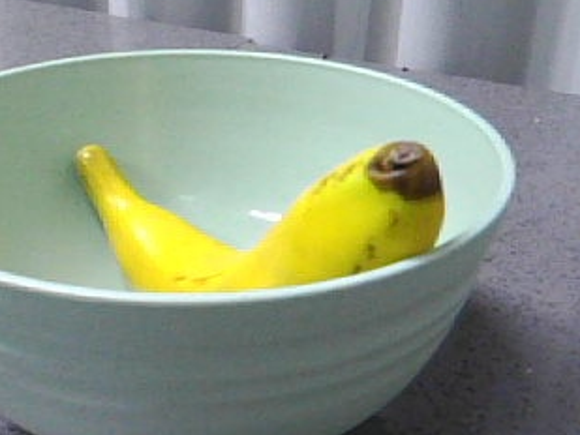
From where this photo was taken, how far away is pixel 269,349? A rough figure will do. about 21 cm
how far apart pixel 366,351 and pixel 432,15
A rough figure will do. about 51 cm
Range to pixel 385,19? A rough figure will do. about 72 cm
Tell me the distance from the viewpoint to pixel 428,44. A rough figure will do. about 70 cm
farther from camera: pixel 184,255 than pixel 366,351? yep
